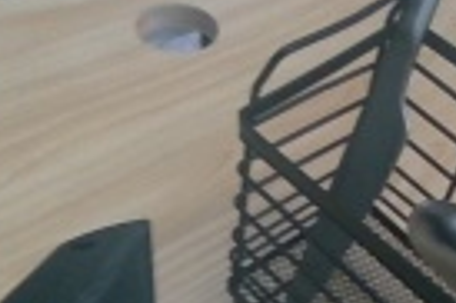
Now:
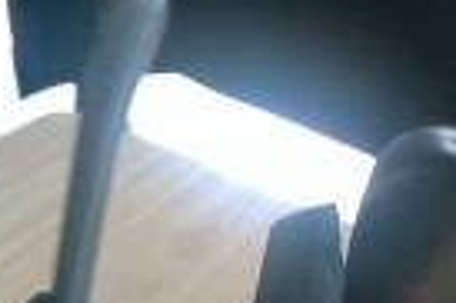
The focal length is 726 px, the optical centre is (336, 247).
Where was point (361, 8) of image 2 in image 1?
out of view
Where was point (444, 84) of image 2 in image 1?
out of view
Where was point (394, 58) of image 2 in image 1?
out of view
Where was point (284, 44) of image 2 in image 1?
out of view
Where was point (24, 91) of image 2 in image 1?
out of view
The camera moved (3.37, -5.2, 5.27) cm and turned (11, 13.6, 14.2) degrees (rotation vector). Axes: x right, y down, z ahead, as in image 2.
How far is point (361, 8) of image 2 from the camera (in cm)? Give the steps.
In image 1: out of view, so can't triangulate
Depth by eye ≈ 130.2 cm
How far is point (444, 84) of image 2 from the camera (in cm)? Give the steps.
In image 1: out of view, so can't triangulate
Depth by eye ≈ 128.1 cm
